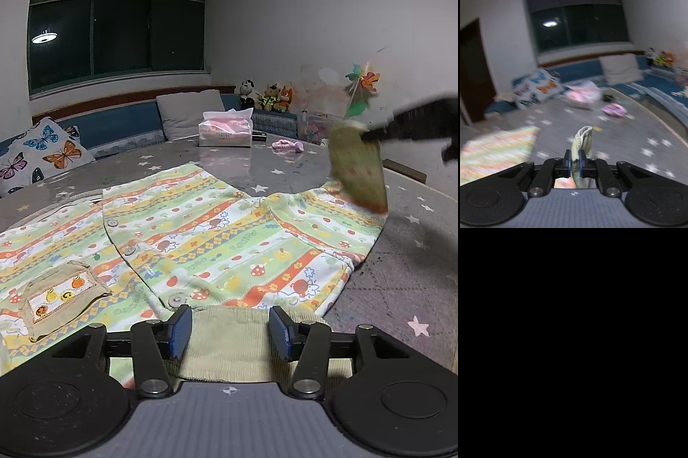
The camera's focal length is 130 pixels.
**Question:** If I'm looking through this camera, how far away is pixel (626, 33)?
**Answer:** 2.38 m

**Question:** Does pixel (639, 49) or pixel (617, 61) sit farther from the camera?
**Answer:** pixel (639, 49)

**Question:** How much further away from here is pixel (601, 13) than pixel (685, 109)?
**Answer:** 1.30 m

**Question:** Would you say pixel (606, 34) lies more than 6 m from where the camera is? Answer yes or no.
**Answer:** no

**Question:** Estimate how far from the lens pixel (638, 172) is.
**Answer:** 0.07 m

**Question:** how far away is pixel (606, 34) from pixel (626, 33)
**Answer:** 0.51 m

